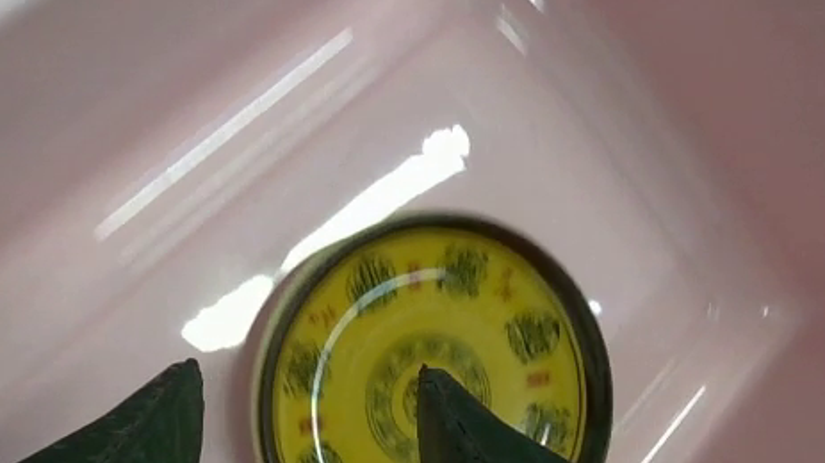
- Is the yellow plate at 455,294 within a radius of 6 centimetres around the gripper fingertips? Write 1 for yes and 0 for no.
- 0
